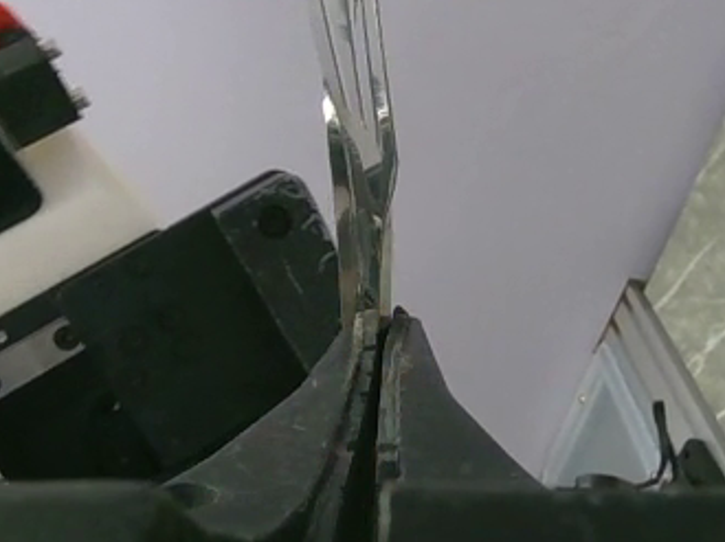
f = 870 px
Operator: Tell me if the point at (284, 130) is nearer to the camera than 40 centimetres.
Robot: No
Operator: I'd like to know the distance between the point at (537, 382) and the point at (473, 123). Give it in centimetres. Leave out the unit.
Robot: 30.3
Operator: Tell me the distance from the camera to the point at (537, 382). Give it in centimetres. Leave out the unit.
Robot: 88.6
